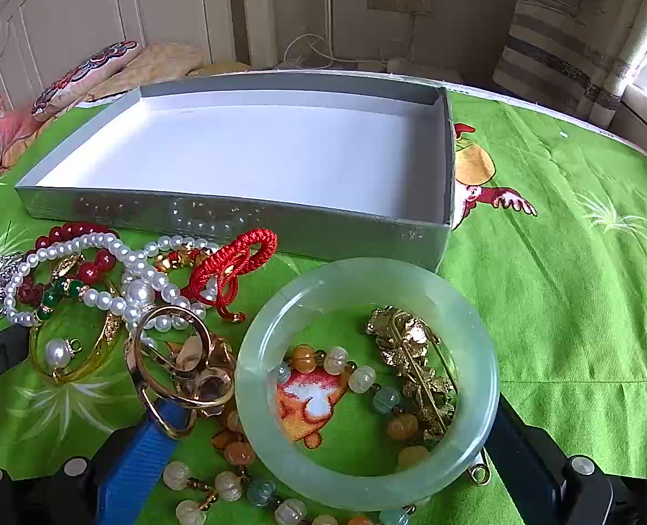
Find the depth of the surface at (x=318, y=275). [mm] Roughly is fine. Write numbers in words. one hundred six millimetres
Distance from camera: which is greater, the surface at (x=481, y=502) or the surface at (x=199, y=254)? the surface at (x=199, y=254)
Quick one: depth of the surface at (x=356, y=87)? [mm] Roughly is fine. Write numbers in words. two hundred fifty millimetres
